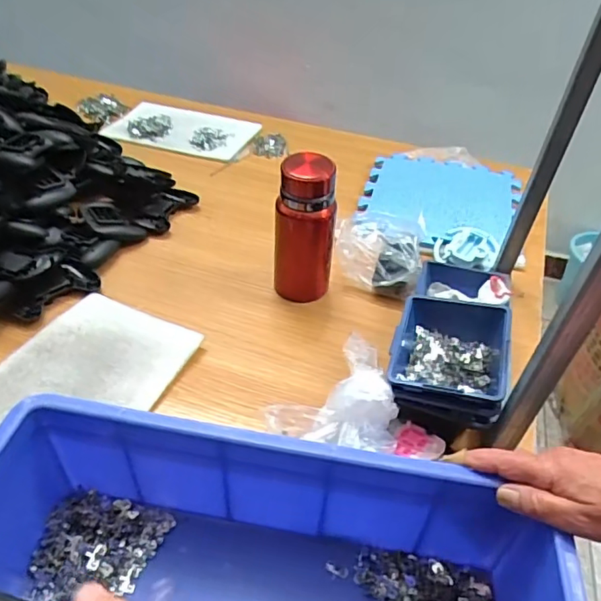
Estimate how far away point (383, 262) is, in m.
0.85
